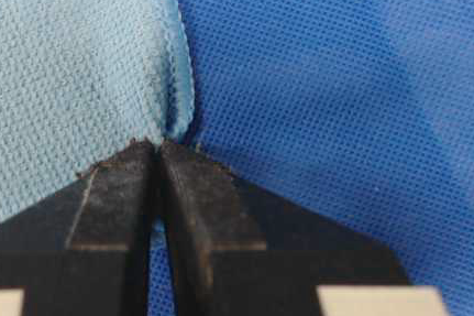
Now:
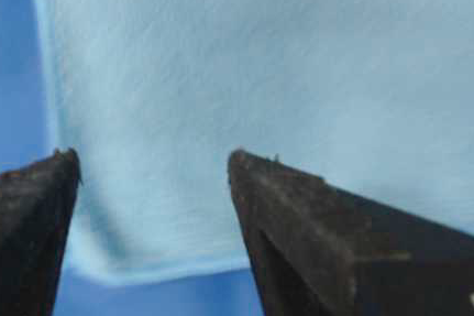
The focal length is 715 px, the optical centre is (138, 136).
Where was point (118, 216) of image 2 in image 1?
out of view
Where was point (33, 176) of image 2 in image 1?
on the gripper
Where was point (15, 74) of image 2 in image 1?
out of view
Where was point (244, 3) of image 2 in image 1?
out of view
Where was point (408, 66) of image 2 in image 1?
out of view
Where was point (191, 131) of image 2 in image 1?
out of view
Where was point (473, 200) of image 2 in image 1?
out of view
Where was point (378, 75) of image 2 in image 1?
out of view
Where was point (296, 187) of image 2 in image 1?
on the gripper
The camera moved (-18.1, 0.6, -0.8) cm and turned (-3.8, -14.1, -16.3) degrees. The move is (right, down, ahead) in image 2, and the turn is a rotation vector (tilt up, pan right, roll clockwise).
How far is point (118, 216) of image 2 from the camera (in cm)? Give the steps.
Same point in image 1: out of view, so can't triangulate
Depth by eye ≈ 22.0 cm
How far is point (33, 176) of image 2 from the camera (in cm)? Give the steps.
Same point in image 1: it moves with the camera, so can't triangulate
Depth by eye ≈ 12.8 cm
